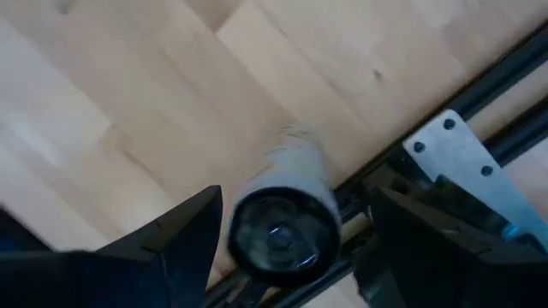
Viewing this image upside down (turned, not mirrored), which side of the black frame rail at <479, 85> is the small pale cylinder at <281, 213> on, right or left? right
After a 90-degree counterclockwise rotation of the image, is the black frame rail at <479, 85> positioned above or below the small pale cylinder at <281, 213>? above
Someone ordered these by distance from the lens, farthest first: the small pale cylinder at <281, 213>, then the black frame rail at <479, 85>. Is that wrong or correct? wrong
